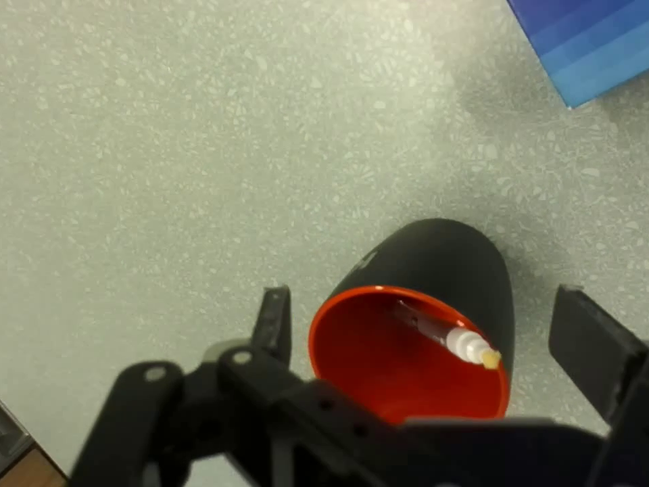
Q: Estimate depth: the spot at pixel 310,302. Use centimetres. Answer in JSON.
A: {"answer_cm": 34.0}
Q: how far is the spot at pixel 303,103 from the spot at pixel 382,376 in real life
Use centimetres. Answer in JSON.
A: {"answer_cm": 15.3}
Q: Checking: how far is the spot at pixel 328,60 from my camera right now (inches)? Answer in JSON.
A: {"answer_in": 10.0}
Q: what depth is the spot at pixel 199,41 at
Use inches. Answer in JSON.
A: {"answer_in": 11.1}
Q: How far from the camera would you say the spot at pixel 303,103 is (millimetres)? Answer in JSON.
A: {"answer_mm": 272}
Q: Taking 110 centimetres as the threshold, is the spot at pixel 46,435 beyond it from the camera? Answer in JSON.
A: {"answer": false}
